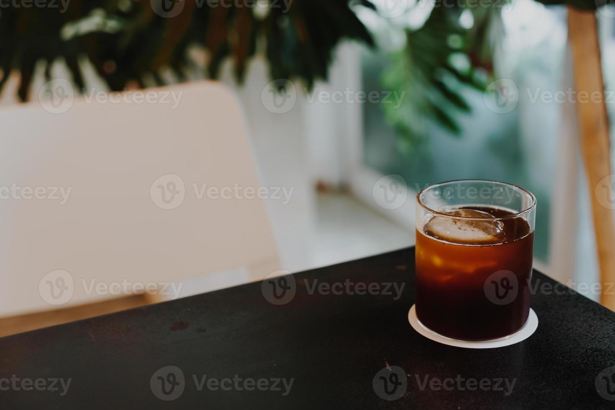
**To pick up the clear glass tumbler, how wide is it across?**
About 3.1 in

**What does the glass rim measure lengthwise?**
About 3.2 in

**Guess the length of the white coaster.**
About 3.2 in

